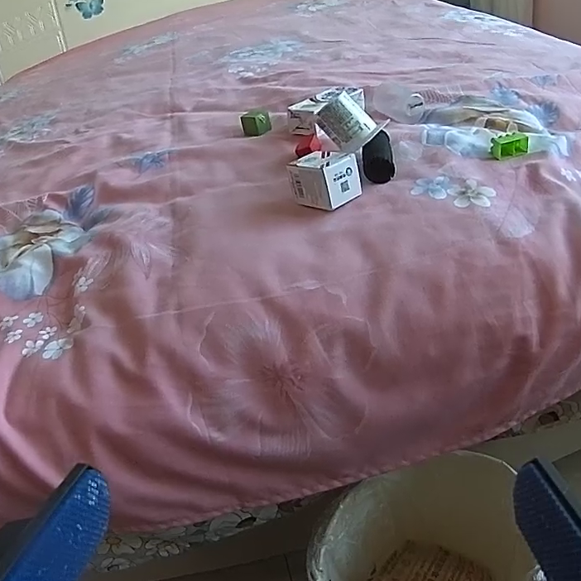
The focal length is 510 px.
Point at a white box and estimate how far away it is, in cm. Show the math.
Location: (325, 182)
Endpoints: (290, 181), (360, 181)
Span in the image = 360 - 290 = 70 px
True span ≈ 6.9 cm
Distance from the camera = focal length · true span / span in the image = 510 · 6.9 / 70 = 50.3 cm
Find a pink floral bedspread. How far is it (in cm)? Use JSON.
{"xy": [100, 276], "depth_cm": 46.2}
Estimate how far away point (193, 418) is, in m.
0.38
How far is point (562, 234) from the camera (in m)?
0.43
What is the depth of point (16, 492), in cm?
36.7
